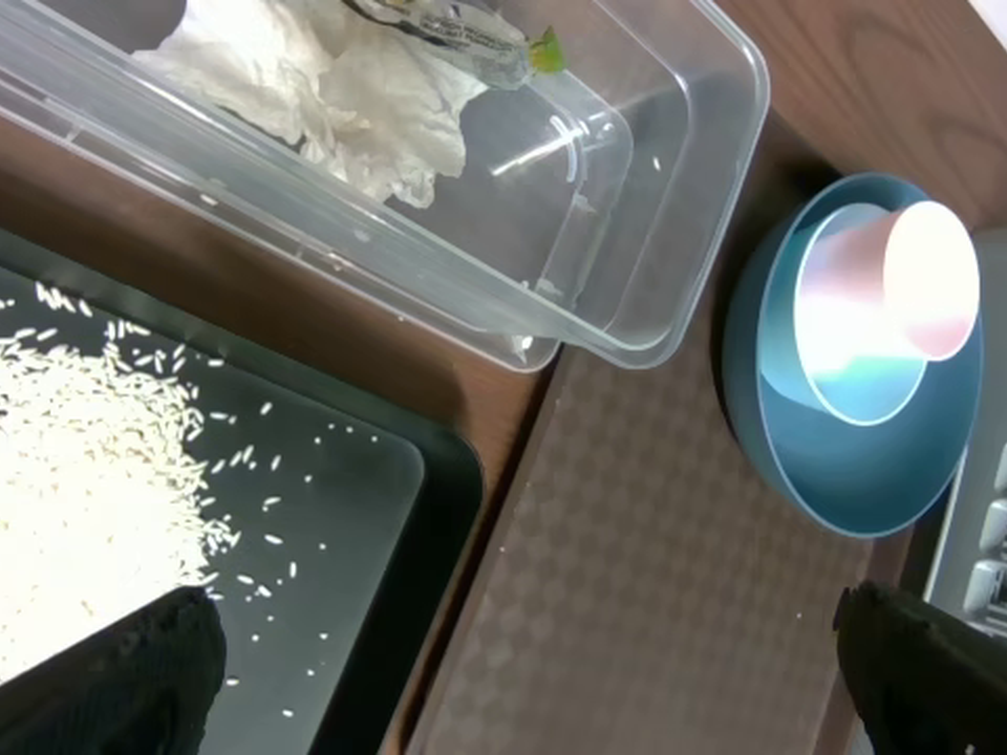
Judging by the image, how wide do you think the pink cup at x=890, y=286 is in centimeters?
~9.1 cm.
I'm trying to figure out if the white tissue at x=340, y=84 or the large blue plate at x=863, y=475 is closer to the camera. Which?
The white tissue.
